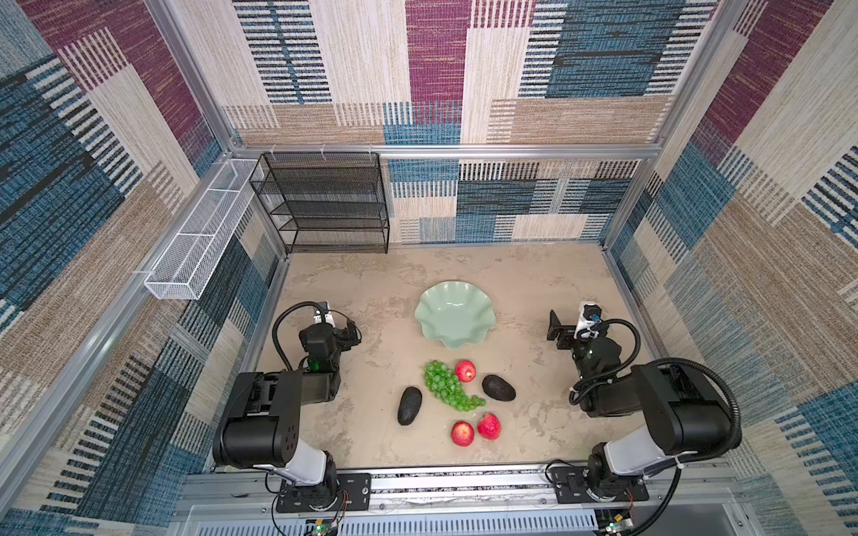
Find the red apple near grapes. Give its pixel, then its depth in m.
(465, 370), 0.878 m
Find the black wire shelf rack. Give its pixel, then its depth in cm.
(317, 203), 112.2 cm
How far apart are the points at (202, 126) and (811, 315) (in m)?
1.350
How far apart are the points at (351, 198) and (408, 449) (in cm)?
77.0
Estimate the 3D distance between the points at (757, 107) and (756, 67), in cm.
8.4
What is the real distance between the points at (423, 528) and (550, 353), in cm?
53.2
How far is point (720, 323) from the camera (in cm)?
78.6
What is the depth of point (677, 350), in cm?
93.4
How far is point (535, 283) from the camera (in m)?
1.125
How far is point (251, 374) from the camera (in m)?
0.509
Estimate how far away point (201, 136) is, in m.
0.853
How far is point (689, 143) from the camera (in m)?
0.866
